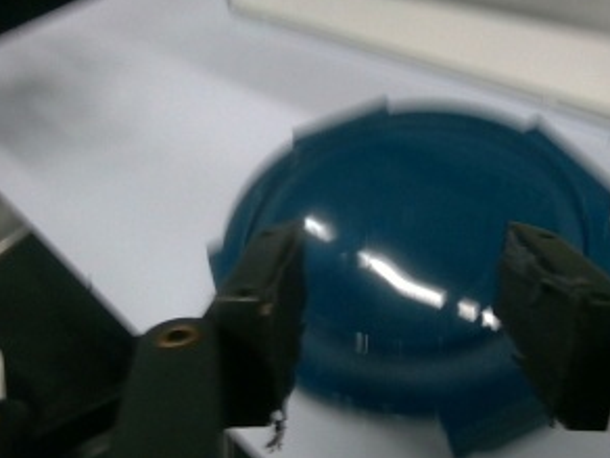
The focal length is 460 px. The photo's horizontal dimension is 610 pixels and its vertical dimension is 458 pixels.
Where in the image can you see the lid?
(427, 245)

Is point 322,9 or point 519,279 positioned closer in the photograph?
point 519,279

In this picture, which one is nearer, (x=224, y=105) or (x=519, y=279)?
(x=519, y=279)

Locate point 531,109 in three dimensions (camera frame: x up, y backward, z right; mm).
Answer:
(81, -294, 154)

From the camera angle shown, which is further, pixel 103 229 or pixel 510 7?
pixel 510 7

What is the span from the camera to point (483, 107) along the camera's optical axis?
1.003 ft

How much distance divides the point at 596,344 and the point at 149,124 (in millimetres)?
369

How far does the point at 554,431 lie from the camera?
170mm

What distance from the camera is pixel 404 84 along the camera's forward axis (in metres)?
0.343

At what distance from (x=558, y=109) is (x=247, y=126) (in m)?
0.220

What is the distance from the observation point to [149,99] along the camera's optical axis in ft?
1.326

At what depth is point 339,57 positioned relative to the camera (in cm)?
38.7

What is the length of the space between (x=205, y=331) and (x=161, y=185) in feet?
0.886

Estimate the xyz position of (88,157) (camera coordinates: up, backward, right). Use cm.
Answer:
(5.4, -36.5, -16.3)

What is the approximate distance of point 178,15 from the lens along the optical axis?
506 mm

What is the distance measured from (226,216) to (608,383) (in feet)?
0.810

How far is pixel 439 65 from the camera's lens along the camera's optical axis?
0.330 meters

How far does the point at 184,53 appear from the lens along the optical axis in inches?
17.58
